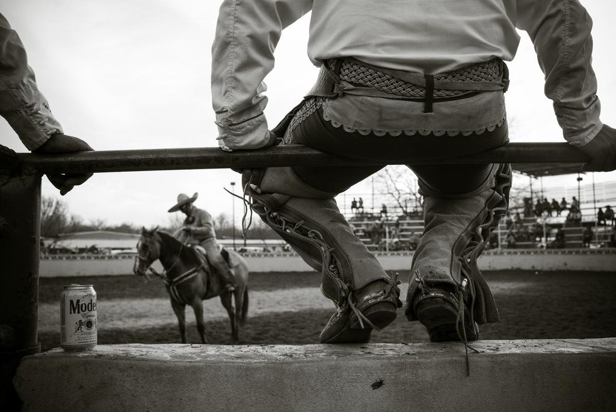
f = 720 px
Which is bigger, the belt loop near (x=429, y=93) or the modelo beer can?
the modelo beer can

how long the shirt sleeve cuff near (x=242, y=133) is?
0.3 feet

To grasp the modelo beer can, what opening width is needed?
0.2 feet

